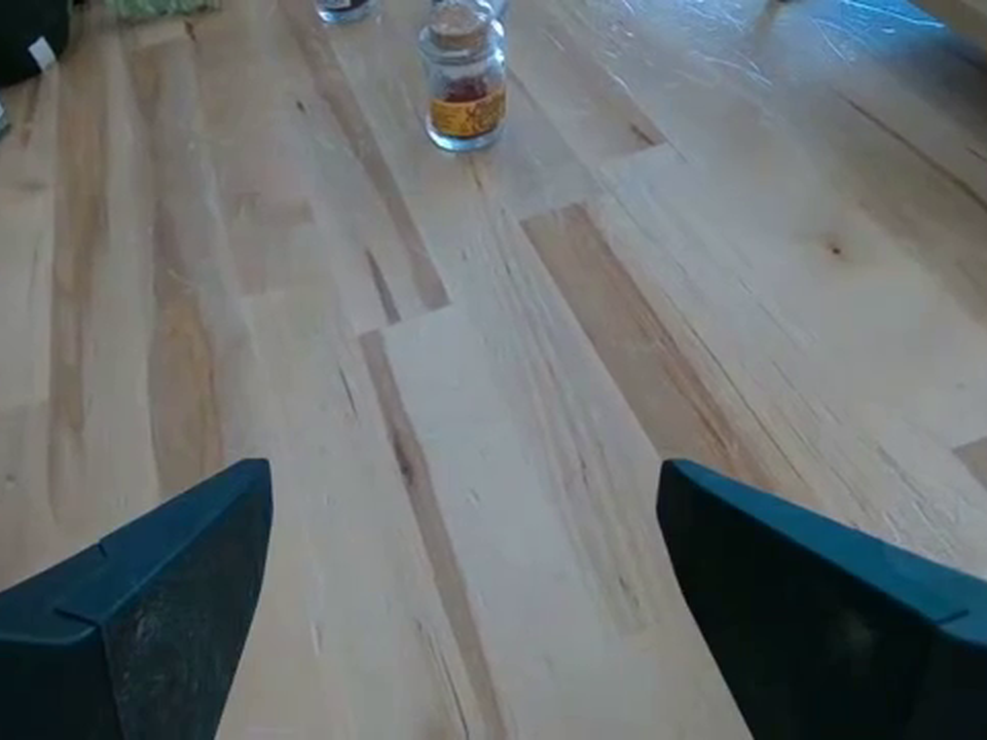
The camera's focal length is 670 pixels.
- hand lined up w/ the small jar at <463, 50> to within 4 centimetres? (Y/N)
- N
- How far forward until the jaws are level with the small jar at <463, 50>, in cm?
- 23.8 centimetres
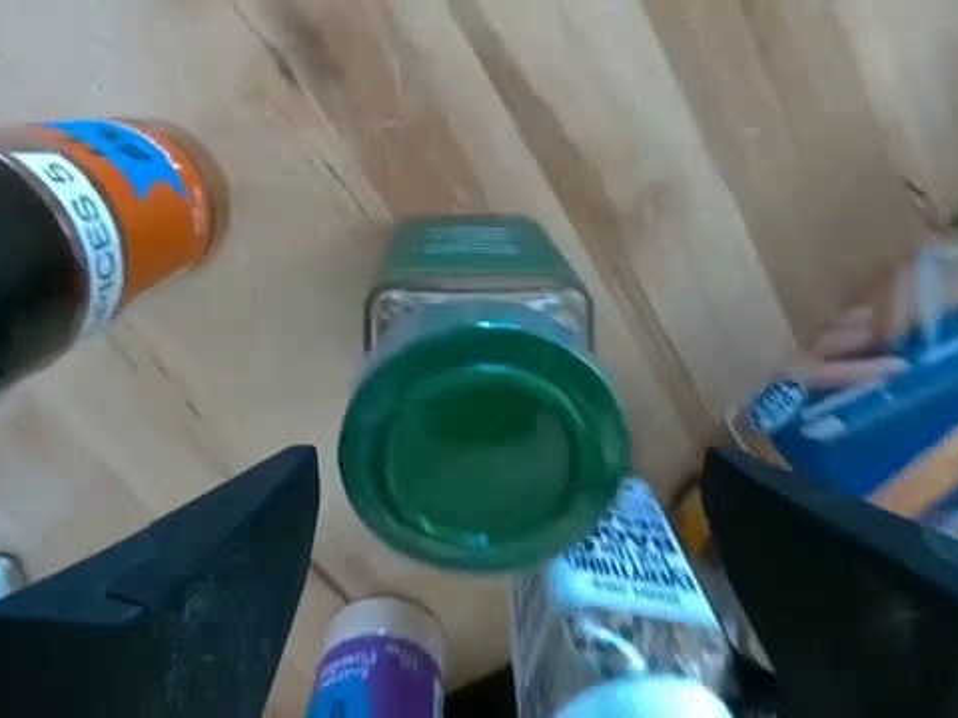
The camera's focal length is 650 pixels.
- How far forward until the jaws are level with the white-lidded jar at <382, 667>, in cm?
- 7.0 centimetres
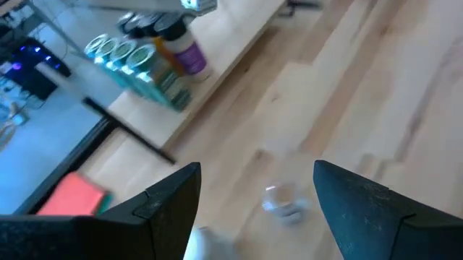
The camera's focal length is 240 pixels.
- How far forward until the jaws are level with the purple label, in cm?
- 29.7 centimetres
